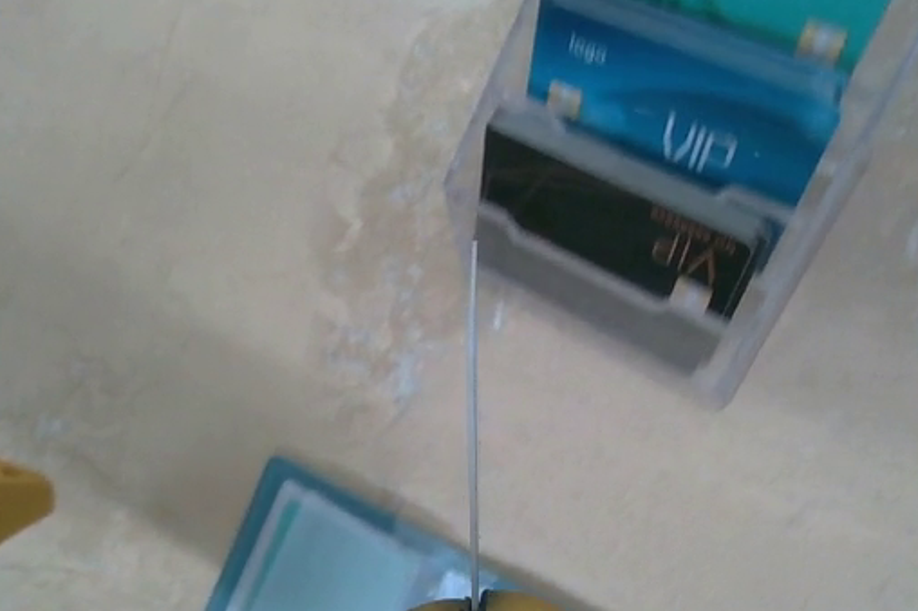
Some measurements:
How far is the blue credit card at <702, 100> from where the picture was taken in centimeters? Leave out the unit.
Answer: 19.2
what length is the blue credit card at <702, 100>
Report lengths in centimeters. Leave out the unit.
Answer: 8.7
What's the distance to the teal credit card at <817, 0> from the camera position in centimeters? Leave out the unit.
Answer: 17.8
